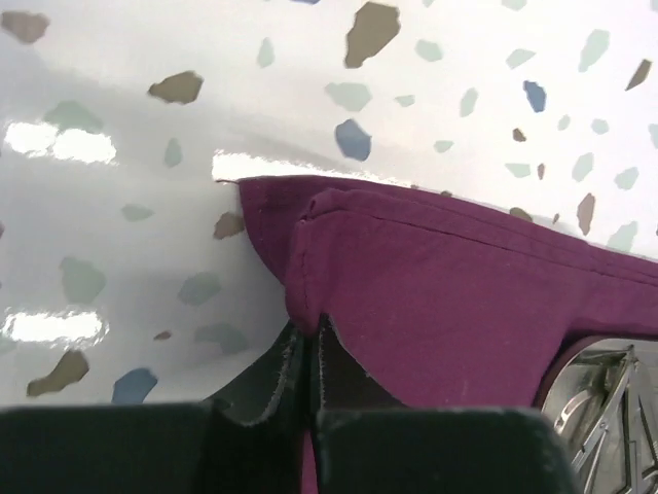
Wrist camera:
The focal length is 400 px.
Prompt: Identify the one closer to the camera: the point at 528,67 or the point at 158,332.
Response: The point at 158,332.

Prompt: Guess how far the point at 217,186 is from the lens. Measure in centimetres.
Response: 12.8 cm.

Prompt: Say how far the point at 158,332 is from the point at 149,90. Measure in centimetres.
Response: 7.6 cm.

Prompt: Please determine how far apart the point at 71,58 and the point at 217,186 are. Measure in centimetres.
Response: 5.1 cm.

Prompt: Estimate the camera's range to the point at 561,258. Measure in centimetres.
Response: 19.4 cm.

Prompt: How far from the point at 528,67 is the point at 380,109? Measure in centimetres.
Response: 7.1 cm.

